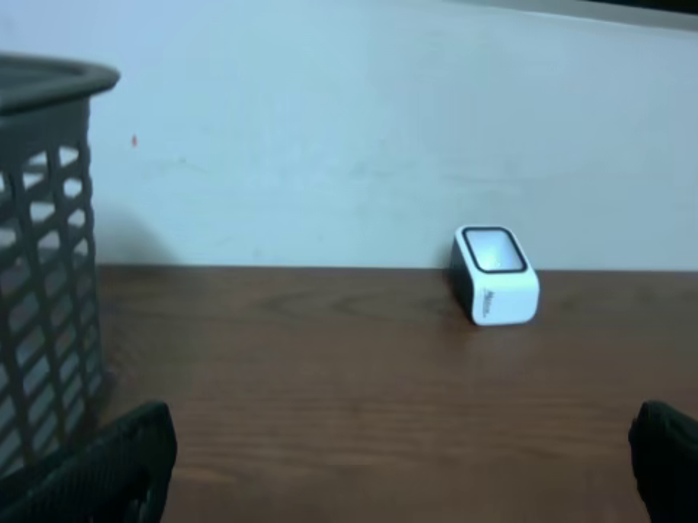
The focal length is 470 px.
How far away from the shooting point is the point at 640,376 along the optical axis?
501mm

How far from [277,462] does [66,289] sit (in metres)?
0.203

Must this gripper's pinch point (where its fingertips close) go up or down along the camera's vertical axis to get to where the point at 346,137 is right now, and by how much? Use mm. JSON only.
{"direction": "up", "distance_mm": 194}

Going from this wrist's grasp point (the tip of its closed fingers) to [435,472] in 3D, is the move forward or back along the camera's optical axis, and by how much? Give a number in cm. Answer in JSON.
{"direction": "forward", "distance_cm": 29.0}

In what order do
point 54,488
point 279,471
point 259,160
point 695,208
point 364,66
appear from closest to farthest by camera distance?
point 54,488, point 279,471, point 364,66, point 259,160, point 695,208

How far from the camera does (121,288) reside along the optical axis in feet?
2.016

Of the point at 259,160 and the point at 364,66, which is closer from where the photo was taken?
the point at 364,66

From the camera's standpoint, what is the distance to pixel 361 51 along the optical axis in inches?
22.33

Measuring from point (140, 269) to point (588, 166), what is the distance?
641 mm

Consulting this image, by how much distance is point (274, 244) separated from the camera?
0.673 m

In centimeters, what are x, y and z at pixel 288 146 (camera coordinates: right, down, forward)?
(-7.5, -14.7, 61.3)

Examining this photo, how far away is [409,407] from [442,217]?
1.020 feet

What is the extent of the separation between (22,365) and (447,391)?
345 millimetres

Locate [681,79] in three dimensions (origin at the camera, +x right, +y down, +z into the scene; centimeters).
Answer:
(45.9, -25.3, 60.4)

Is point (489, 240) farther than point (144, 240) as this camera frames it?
No

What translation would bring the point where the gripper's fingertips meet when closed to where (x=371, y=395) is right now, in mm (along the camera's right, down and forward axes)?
(14, 98, 368)

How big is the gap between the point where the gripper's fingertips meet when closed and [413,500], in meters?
0.310

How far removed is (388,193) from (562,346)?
0.299 meters

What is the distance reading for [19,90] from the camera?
235mm

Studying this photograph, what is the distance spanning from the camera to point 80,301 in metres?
0.348

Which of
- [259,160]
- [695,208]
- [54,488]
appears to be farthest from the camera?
[695,208]

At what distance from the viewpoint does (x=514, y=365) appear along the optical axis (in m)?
0.511

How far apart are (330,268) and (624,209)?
0.459 m

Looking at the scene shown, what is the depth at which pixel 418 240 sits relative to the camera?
26.98 inches

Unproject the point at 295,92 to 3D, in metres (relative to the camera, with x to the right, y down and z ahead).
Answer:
(-0.063, -0.206, 0.585)

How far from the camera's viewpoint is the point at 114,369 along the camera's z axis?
1.590 feet

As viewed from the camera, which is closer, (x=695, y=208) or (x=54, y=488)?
(x=54, y=488)
